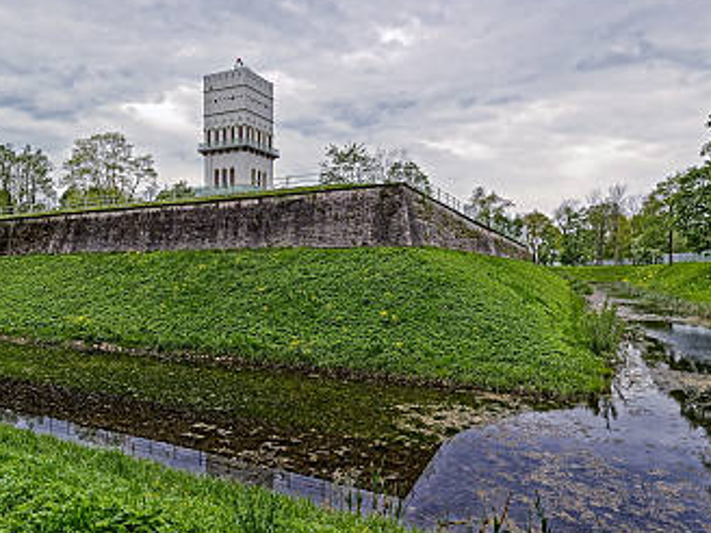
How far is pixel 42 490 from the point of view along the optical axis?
507cm

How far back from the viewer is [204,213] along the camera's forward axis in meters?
27.9

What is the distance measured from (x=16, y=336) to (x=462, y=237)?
22095mm

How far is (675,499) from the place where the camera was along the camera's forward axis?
696cm

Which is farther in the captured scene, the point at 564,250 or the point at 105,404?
the point at 564,250

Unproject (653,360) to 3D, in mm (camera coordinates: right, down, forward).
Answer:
(8870, 2825, 15814)

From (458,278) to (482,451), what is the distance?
11.2 metres

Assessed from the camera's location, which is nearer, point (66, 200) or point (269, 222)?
point (269, 222)

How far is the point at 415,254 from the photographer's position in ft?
70.8

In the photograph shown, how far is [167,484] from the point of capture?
20.6 feet

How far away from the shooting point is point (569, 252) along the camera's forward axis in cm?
8043

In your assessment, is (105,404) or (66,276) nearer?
(105,404)

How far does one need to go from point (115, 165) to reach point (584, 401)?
50770mm

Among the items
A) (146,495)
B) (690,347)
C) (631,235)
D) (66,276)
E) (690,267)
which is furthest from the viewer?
(631,235)

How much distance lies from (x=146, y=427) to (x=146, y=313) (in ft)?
35.2

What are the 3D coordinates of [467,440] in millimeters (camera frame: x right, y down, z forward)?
(1918, 3042, 9080)

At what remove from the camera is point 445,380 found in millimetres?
12772

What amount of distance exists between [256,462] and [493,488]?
11.8 ft

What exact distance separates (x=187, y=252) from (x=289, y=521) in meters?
23.3

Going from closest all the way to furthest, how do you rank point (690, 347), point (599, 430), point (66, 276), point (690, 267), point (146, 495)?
1. point (146, 495)
2. point (599, 430)
3. point (690, 347)
4. point (66, 276)
5. point (690, 267)

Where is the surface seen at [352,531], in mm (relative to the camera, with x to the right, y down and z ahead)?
(-47, 2648, 5149)

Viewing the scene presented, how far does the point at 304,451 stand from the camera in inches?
335

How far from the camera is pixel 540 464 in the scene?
8.03 metres
